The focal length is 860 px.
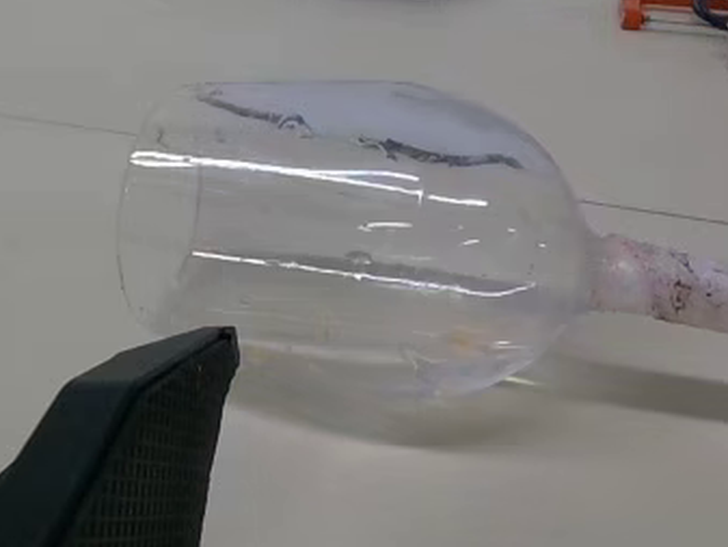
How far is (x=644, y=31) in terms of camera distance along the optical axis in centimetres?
49.8

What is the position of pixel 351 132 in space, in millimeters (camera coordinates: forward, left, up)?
(171, 2, 28)

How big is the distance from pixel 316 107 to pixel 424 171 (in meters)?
0.032

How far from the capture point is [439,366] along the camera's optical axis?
0.559 feet

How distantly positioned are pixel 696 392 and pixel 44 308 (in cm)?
16.0

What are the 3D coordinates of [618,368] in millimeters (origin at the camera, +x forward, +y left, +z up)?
(201, -61, -23)

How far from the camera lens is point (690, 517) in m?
0.161

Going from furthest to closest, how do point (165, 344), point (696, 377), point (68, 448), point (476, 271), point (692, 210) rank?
point (692, 210) → point (696, 377) → point (476, 271) → point (165, 344) → point (68, 448)

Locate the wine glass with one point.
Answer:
(383,232)

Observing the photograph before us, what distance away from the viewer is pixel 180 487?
84 mm

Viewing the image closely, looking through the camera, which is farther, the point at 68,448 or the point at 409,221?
the point at 409,221

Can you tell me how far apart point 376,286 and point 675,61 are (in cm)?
35.0

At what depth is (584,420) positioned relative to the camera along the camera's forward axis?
0.186m

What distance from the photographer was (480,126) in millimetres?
166

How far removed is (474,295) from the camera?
160mm

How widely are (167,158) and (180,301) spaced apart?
0.100 ft

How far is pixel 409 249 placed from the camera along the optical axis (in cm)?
16.1

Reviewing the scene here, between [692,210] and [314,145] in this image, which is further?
[692,210]
